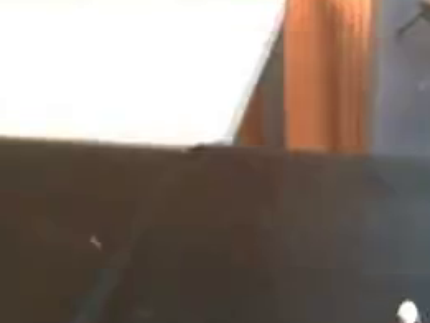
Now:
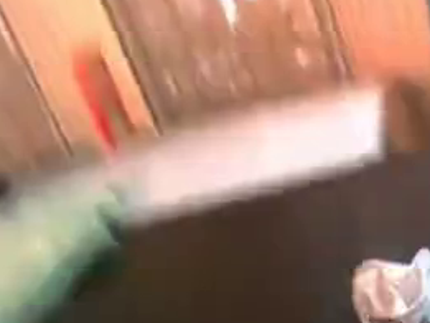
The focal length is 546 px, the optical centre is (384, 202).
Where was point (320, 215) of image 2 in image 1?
[67, 257]
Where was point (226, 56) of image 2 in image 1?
out of view
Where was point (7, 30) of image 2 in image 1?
out of view
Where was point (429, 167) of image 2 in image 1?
[283, 207]
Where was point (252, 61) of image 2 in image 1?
out of view
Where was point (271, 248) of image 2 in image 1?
out of view
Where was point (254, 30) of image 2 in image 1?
out of view
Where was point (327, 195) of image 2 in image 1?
[105, 205]
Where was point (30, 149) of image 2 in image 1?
out of view
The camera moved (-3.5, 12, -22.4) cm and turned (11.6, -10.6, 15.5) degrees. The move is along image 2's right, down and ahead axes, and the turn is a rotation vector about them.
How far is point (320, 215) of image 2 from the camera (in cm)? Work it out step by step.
In image 1: (67, 257)
Lens distortion: small
Corrected for the turn = (67, 257) rotated by (-11.6, 10.6, -15.5) degrees = (216, 431)
Parallax in y = 431 − 215 = 216 px
Pixels from centre = 431 − 202 = 229 px
Depth = (focal length × move down − pixels from centre × move ahead) / parallax = (546 × 12 − 229 × (-22.4)) / 216 = (6552 − (-5129.6)) / 216 = 11681.6 / 216 = 54.1 cm
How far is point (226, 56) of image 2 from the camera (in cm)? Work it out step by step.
In image 1: out of view, so can't triangulate
Estimated depth ≈ 132.6 cm
